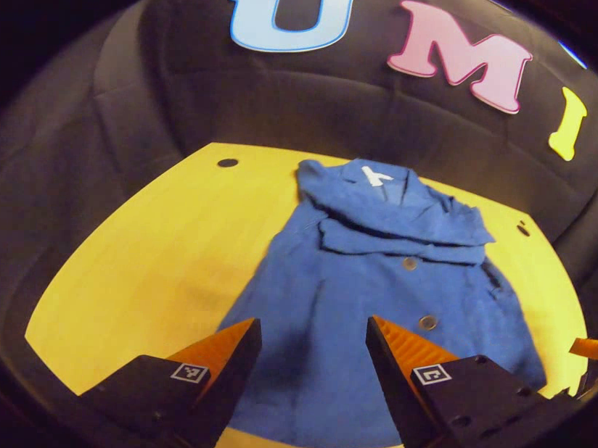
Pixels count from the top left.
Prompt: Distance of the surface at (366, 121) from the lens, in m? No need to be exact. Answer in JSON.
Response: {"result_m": 0.48}

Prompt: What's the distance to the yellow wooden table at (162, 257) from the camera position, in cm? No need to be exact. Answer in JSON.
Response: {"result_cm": 29}

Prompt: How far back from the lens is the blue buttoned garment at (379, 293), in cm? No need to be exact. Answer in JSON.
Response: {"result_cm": 26}

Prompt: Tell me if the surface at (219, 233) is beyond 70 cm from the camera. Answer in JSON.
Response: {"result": false}

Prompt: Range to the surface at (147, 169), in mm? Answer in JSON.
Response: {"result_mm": 654}

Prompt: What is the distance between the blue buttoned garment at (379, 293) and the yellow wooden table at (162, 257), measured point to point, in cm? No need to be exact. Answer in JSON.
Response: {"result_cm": 30}

